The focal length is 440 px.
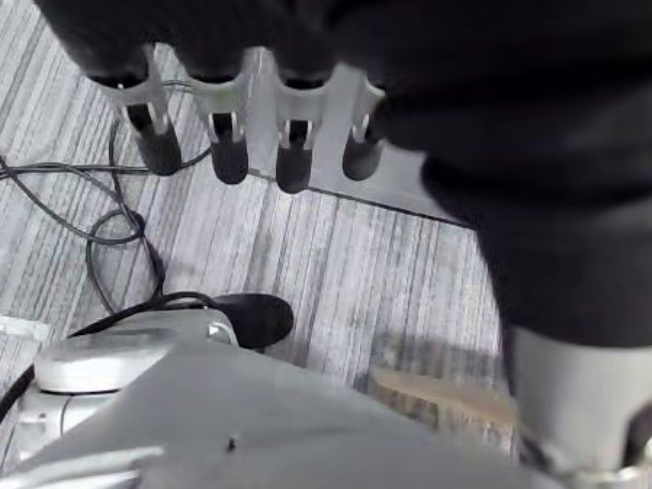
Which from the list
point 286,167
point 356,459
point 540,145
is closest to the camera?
point 540,145

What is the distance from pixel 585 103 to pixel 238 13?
55 millimetres

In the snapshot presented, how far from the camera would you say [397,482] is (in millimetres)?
114

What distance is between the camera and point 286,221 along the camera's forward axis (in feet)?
1.937

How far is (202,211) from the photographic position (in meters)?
0.560

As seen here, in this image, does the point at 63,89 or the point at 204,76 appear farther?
the point at 63,89

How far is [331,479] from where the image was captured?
11.8cm

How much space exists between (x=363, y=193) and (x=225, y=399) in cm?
43.9

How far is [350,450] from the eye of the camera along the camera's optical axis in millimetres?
132

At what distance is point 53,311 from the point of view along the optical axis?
0.487 m

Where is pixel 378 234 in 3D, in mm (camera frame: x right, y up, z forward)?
(72, 15, 626)

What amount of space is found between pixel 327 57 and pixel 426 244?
57.8cm

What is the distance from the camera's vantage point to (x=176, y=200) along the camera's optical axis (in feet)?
1.813

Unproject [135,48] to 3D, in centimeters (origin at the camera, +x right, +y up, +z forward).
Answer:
(-4.4, 4.5, 9.8)

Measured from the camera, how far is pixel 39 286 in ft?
1.599

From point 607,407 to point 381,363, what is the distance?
538 millimetres

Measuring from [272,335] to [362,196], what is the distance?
22.2 centimetres

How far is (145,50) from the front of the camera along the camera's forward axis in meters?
0.108

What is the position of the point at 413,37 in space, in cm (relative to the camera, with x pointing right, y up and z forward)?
(1.0, 2.4, 5.2)

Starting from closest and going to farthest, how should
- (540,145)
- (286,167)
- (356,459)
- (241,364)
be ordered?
(540,145) < (356,459) < (286,167) < (241,364)

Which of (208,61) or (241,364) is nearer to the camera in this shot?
(208,61)

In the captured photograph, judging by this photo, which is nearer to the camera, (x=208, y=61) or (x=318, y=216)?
(x=208, y=61)

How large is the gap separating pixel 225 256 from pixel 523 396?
1.653 feet
